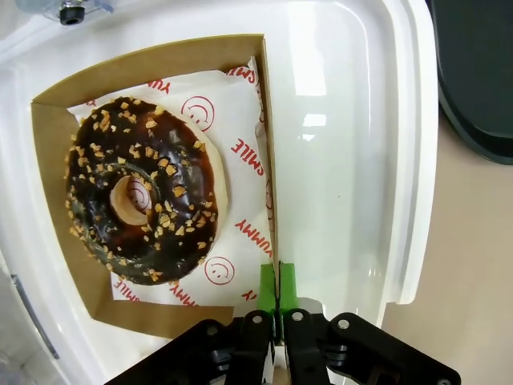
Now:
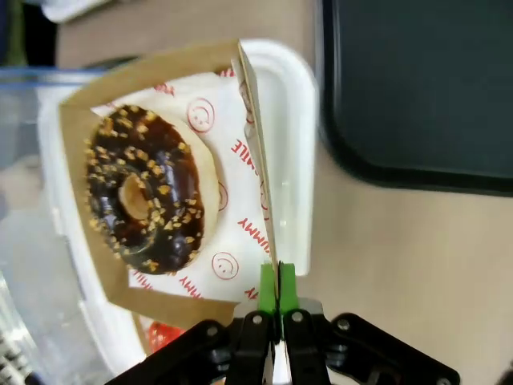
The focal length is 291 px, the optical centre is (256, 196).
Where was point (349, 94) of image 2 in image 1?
[447, 27]
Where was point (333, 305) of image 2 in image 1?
[417, 327]
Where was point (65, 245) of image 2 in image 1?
[14, 283]
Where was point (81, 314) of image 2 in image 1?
[52, 370]
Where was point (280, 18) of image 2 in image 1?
out of view
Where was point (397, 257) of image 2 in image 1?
[496, 251]
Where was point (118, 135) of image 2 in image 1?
moved
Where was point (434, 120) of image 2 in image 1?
out of view
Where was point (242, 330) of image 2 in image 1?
on the gripper
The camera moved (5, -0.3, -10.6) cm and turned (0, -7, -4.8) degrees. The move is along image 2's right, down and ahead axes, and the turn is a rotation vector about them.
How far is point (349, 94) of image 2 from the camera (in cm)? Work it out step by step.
Same point in image 1: (447, 27)
Lens distortion: too large to triangulate
Depth ≈ 20.4 cm
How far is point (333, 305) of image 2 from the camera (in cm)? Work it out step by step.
Same point in image 1: (417, 327)
Lens distortion: too large to triangulate
Depth ≈ 26.0 cm
